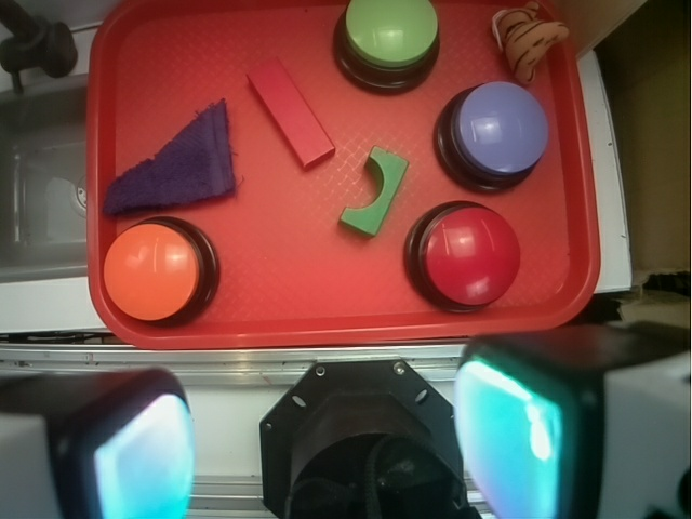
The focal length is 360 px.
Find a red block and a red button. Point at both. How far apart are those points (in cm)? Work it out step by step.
Red block: pixel (289, 111), depth ≈ 28.1 cm
Red button: pixel (467, 252), depth ≈ 25.0 cm
Gap in the image plane ≈ 17.2 cm
Depth gap = 28.1 - 25.0 = 3.1 cm
Total distance = √(gap in the image plane² + depth gap²) = √(17.2² + 3.1²) = 17.5 cm
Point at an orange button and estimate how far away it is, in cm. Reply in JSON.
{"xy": [155, 270], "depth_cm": 24.9}
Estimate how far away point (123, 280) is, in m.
0.249
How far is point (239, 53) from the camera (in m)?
0.291
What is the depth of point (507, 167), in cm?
25.7
